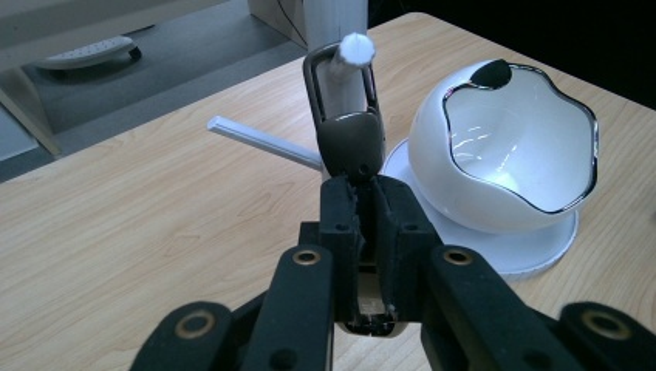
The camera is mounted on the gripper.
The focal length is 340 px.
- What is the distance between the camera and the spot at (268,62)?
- Approx. 158.5 cm
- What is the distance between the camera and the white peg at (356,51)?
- Approx. 8.5 cm
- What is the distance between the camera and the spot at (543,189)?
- Approx. 26.6 cm
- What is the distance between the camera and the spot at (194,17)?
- Approx. 190.6 cm
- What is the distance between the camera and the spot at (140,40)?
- Approx. 175.7 cm
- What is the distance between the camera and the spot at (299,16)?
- Approx. 161.0 cm
